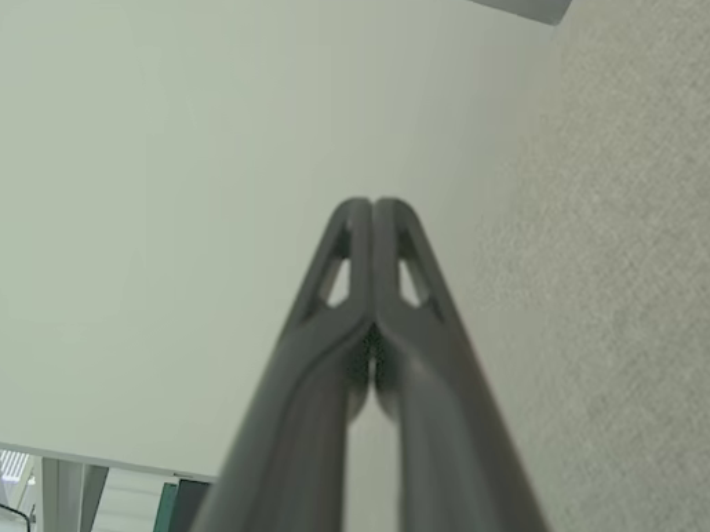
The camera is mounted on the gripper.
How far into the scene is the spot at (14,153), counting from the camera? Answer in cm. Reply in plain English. Relative to the camera, the spot at (14,153) sits at a depth of 81.8cm.
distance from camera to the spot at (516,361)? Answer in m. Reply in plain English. Along the camera's viewing axis, the spot at (516,361) is 0.337m out.
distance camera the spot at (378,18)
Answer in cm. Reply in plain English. Along the camera's viewing axis, the spot at (378,18) is 69.2cm out.
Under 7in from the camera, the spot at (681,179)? No
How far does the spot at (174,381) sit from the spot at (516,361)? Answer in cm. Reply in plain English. Between the spot at (516,361) and the spot at (174,381), the distance is 85.1cm.
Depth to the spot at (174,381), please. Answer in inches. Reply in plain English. The range from the camera to the spot at (174,381) is 43.3in.
